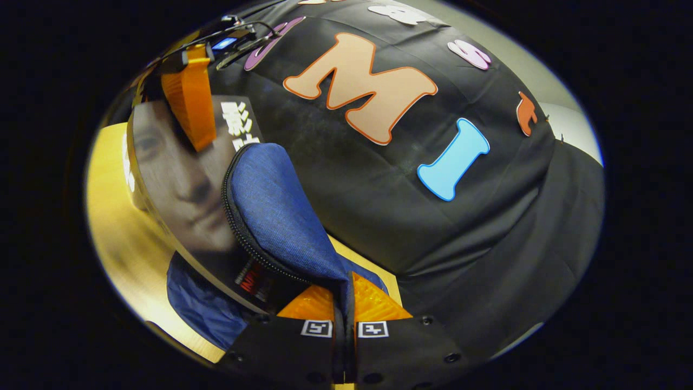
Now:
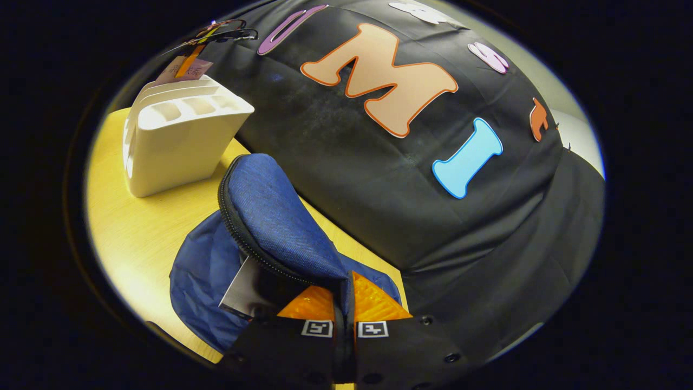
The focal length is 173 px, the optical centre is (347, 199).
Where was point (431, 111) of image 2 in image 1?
[411, 116]
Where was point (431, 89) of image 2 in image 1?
[410, 93]
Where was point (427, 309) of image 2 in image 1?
[427, 311]
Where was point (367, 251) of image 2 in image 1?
[360, 257]
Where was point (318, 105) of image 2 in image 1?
[302, 119]
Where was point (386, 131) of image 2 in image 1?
[368, 140]
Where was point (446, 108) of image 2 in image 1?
[427, 111]
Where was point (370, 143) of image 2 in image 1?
[353, 152]
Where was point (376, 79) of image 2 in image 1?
[355, 89]
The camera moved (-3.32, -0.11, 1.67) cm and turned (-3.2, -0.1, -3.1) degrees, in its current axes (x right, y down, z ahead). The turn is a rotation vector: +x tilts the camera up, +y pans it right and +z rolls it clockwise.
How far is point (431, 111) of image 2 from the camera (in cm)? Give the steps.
Same point in image 1: (411, 116)
Lens distortion: too large to triangulate
Depth by eye ≈ 36.4 cm
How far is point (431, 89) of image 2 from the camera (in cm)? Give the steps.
Same point in image 1: (410, 93)
Lens distortion: too large to triangulate
Depth by eye ≈ 32.2 cm
